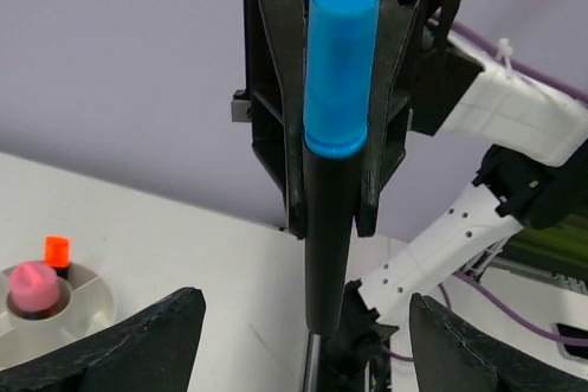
fingertips to the blue cap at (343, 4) along approach axis = 0.021 meters.
left/right shift for the blue cap = Right: 0.011 meters.
